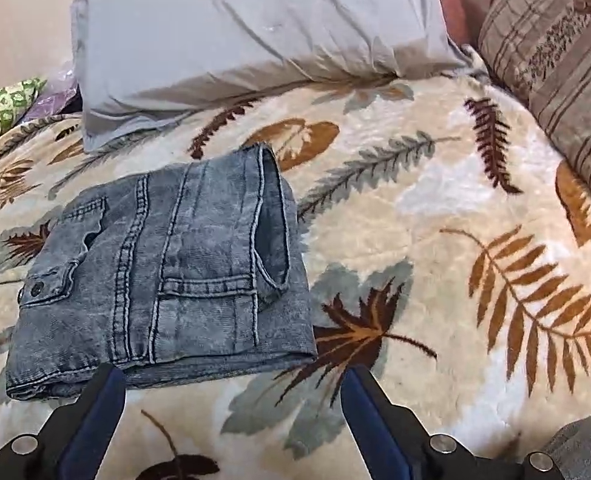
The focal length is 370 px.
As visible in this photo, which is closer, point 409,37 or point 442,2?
point 409,37

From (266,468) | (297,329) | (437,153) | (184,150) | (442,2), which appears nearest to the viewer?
(266,468)

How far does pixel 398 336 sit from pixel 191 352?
135mm

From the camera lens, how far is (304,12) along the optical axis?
48.3cm

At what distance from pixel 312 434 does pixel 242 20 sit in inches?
20.93

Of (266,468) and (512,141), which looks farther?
(512,141)

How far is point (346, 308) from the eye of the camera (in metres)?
0.264

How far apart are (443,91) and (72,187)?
0.556m

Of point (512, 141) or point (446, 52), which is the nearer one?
point (512, 141)

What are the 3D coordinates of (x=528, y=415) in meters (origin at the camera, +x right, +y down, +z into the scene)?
(0.152, 0.103, 0.184)

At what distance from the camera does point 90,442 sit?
0.073 metres

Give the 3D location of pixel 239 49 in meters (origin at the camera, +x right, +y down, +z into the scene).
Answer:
(-0.070, -0.277, 0.491)

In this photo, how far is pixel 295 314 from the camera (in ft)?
0.771

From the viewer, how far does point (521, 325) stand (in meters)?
0.225

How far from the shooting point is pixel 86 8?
20.40 inches

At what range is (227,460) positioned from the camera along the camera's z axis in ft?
0.626

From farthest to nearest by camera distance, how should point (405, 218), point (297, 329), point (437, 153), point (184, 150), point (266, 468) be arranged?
point (184, 150)
point (437, 153)
point (405, 218)
point (297, 329)
point (266, 468)

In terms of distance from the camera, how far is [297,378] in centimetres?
22.7

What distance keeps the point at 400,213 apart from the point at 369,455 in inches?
10.46

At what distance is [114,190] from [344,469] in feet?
0.960

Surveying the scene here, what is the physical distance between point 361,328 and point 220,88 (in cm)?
42.0

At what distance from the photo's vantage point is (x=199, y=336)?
0.714 ft

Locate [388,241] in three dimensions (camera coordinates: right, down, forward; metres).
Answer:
(0.077, 0.001, 0.306)
